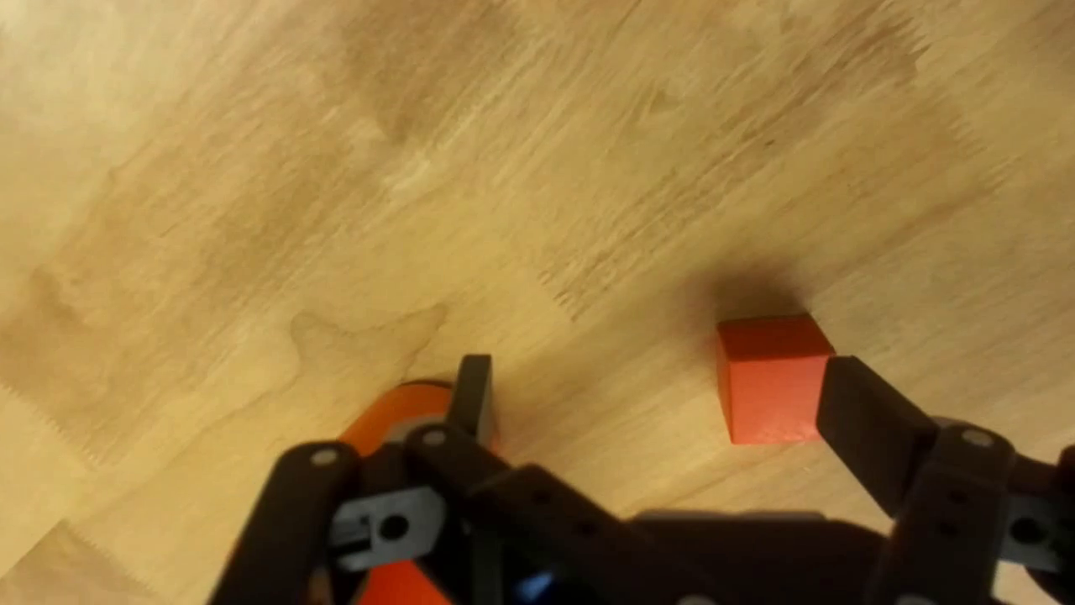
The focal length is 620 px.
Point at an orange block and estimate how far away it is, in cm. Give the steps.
Pixel: (774, 349)
Edge pixels: (772, 316), (781, 442)
Span in pixels = sqrt((781 - 772)^2 + (442 - 316)^2) = 126 px
Actual span: about 4.2 cm
Depth = focal length * actual span / span in pixels = 620 * 4.2 / 126 = 20.7 cm
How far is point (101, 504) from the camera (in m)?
0.298
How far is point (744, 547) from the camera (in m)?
0.089
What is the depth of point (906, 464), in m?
0.125
